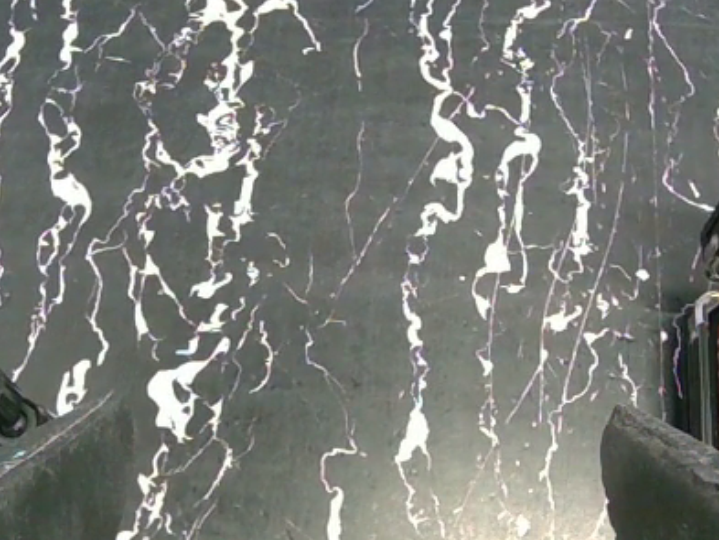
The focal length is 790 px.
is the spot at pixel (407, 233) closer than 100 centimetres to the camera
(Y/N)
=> Y
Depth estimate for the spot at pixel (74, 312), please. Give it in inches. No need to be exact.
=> About 17 inches.
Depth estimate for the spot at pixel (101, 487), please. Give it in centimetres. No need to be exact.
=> 13 centimetres or so.
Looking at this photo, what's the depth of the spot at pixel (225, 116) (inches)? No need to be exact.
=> 19 inches.
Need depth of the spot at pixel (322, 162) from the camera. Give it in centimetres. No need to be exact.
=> Roughly 47 centimetres.
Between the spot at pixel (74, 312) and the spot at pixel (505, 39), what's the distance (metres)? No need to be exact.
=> About 0.30 metres.
